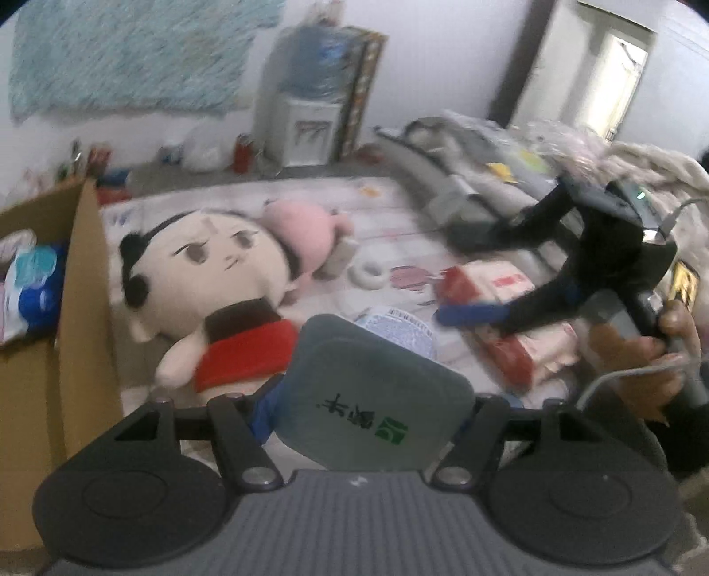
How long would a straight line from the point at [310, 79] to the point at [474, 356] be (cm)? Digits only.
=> 154.1
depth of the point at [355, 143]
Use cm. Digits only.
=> 178.2
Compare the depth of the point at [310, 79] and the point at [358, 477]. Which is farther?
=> point at [310, 79]
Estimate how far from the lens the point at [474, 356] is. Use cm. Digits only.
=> 37.0
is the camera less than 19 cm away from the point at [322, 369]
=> Yep.
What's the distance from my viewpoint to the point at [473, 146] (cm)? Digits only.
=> 53.4
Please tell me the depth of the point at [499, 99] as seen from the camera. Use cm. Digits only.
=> 213.8
